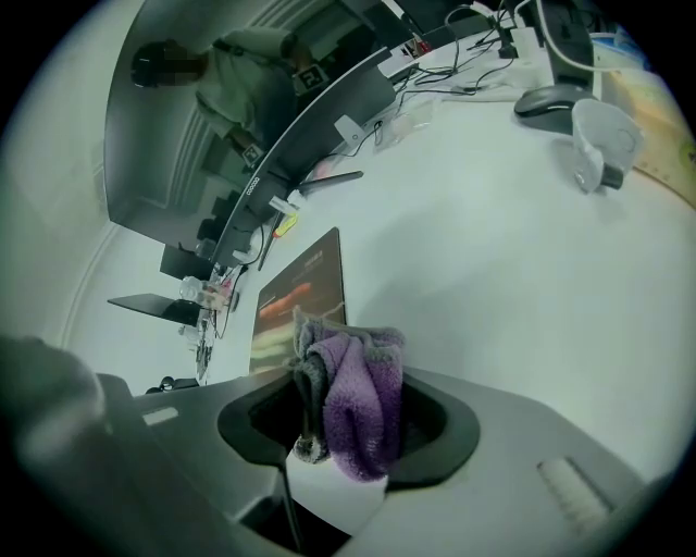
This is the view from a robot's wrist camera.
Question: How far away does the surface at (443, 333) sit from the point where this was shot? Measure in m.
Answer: Depth: 0.090 metres.

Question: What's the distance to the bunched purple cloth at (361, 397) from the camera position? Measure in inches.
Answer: Around 2.7 inches.

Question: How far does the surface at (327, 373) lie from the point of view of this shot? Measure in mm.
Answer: Close to 83 millimetres.

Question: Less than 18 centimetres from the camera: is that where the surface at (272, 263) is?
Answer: No

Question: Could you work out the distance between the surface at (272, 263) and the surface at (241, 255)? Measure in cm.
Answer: That's roughly 33.8 centimetres.

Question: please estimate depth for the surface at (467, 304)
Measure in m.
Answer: Somewhere near 0.086 metres.

